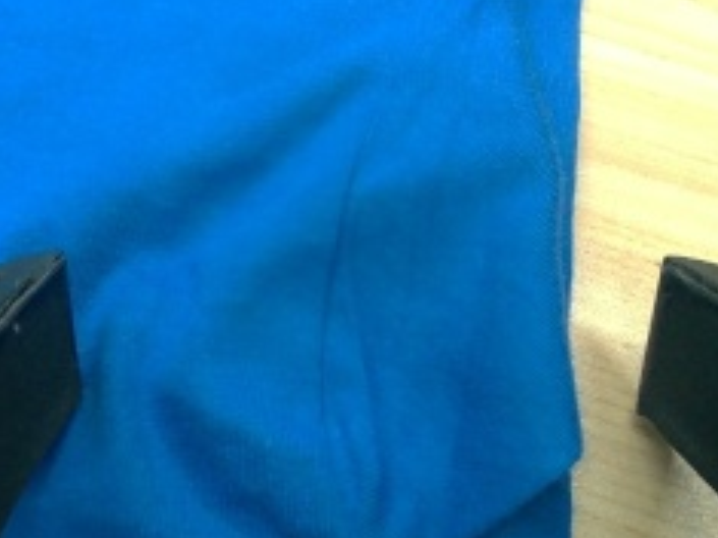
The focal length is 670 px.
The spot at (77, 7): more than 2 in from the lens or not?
yes

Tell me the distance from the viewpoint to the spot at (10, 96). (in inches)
Somewhere near 4.1 in.

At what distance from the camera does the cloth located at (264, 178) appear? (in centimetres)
It's about 9.9 cm away.

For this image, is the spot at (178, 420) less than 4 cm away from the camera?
no

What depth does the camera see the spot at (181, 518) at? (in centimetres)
8.0 cm or so.

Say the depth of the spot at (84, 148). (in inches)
About 3.9 in.

